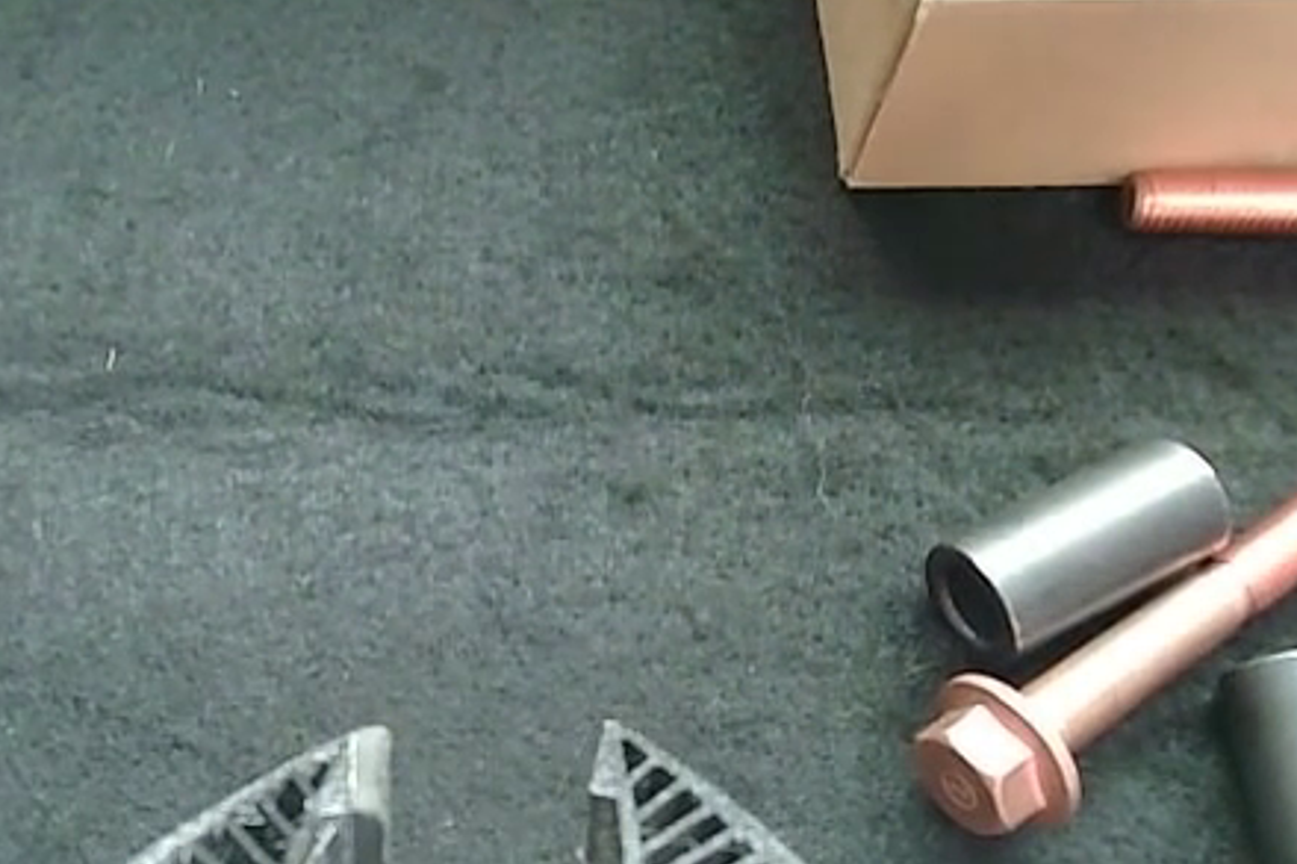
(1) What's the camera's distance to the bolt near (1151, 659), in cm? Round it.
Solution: About 16 cm
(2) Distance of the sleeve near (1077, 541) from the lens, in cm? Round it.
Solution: About 16 cm
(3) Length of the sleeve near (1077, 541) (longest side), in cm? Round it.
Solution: About 4 cm
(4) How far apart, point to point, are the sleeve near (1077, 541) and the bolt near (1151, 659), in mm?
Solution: About 16 mm
